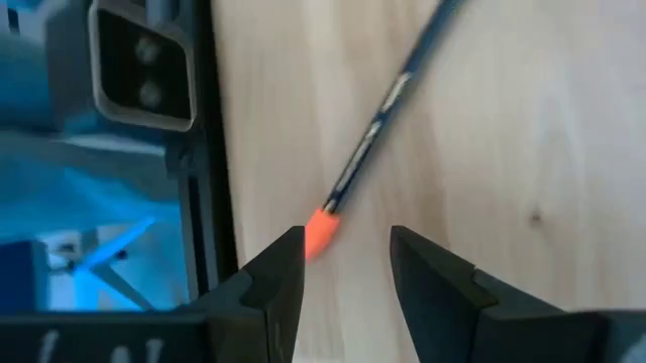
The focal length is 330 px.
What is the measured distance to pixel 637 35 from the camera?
0.102m

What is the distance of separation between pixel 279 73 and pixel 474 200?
98 millimetres

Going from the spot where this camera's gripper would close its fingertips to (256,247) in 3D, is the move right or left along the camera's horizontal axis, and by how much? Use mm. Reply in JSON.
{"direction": "left", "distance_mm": 40}

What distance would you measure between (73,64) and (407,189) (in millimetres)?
130

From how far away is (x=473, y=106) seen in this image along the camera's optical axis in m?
0.119

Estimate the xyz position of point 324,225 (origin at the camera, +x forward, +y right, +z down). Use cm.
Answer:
(13.3, 0.2, 1.7)

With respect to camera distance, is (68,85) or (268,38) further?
(268,38)

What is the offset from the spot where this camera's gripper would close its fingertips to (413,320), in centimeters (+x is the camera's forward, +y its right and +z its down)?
(-2.2, 1.4, 1.9)

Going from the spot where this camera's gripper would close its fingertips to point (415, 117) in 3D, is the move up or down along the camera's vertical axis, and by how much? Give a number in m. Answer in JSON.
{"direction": "up", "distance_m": 0.044}

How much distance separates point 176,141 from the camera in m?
0.158

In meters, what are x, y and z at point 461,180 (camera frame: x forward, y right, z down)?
(0.120, 0.052, 0.000)

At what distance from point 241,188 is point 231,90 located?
48mm

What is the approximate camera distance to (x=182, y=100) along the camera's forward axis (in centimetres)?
14.1

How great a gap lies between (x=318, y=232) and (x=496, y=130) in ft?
0.253

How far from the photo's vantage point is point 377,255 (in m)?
0.132

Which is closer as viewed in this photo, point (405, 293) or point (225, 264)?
point (405, 293)

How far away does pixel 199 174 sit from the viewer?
156 millimetres

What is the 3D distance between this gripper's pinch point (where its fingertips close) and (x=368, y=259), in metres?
0.029

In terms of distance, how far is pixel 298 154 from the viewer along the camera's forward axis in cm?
14.5

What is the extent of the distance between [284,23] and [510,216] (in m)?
0.123

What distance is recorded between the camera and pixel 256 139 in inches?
6.00

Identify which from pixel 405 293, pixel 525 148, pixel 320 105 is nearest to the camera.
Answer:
pixel 405 293

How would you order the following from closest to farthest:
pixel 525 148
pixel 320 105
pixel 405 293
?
1. pixel 405 293
2. pixel 525 148
3. pixel 320 105

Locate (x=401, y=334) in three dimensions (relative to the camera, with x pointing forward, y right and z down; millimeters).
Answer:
(129, 32, 61)

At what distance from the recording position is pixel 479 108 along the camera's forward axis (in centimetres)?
11.8
